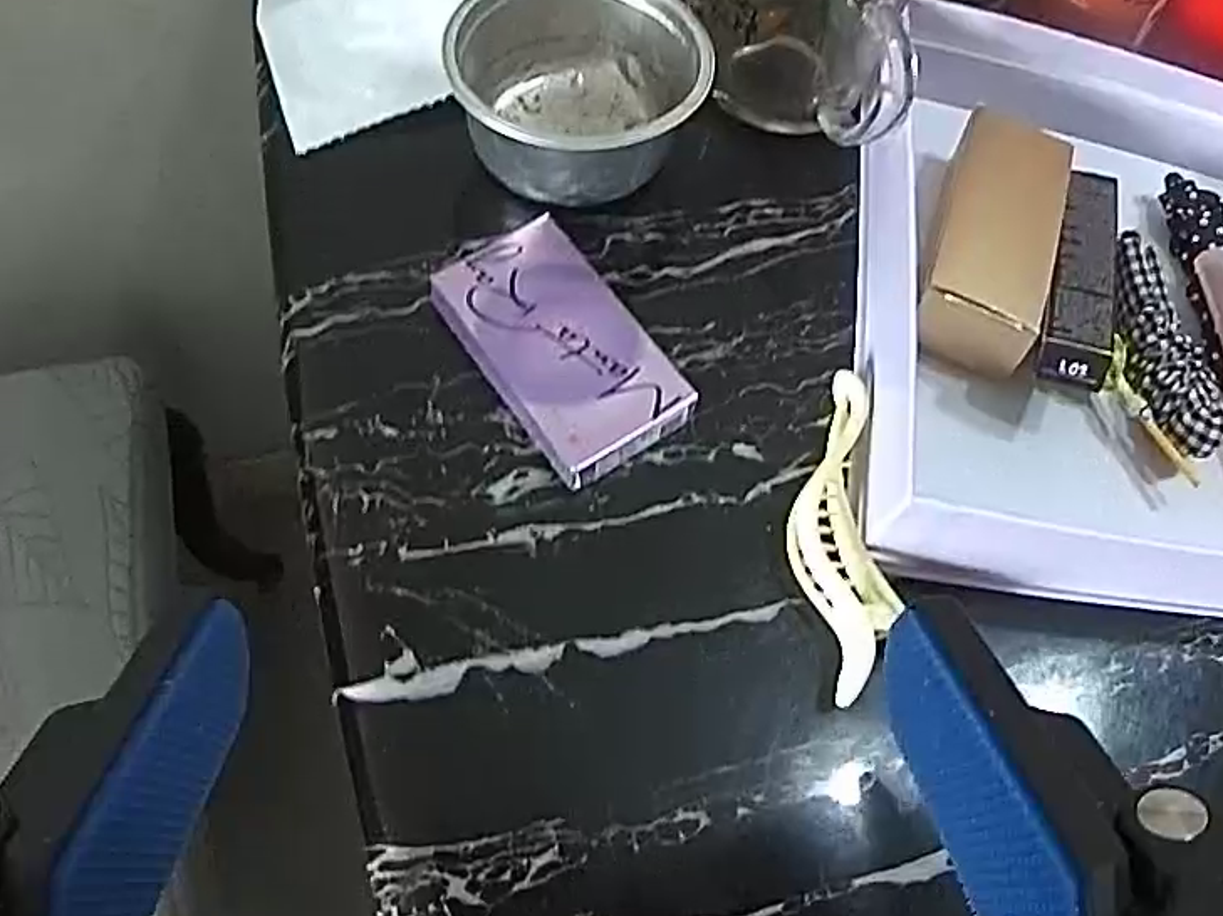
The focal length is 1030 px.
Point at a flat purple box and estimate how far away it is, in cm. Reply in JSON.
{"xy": [564, 349], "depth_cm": 34.1}
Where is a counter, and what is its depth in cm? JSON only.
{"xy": [646, 871], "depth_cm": 27.0}
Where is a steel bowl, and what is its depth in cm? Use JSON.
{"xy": [577, 76], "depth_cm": 41.6}
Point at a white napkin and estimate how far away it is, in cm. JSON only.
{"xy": [359, 17], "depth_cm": 42.0}
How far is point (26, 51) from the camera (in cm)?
53.1
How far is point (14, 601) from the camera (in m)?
0.57
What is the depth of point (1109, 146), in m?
0.42
